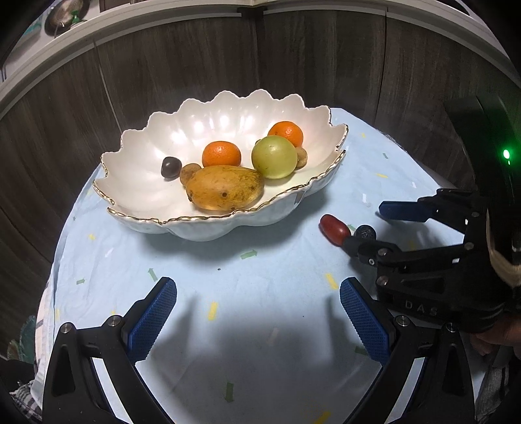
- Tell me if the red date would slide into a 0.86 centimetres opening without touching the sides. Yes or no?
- No
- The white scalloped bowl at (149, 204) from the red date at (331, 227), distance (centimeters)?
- Approximately 18.8 centimetres
